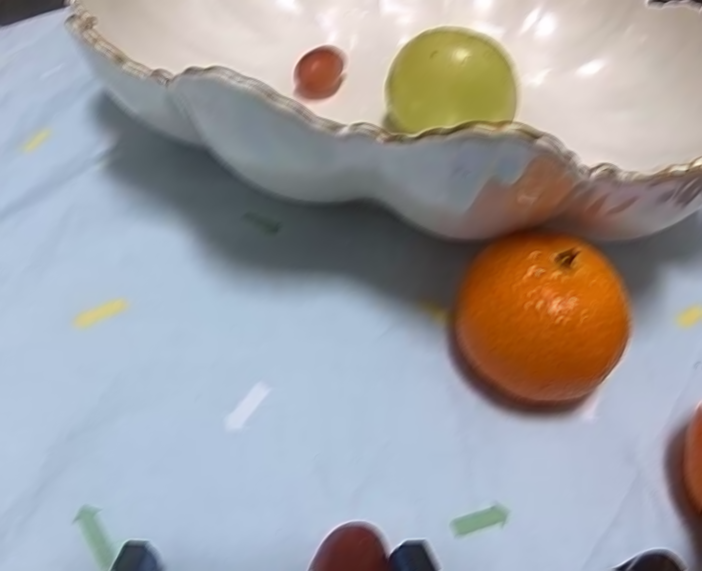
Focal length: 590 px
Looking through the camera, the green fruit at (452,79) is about 19.4 cm away.
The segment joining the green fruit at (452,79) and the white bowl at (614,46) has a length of 14.7 cm.
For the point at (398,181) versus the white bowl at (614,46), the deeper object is the white bowl at (614,46).
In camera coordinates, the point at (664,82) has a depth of 24.8 cm.
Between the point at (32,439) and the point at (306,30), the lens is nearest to the point at (32,439).
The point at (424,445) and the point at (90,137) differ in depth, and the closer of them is the point at (424,445).
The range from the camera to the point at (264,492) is 12.9 cm.
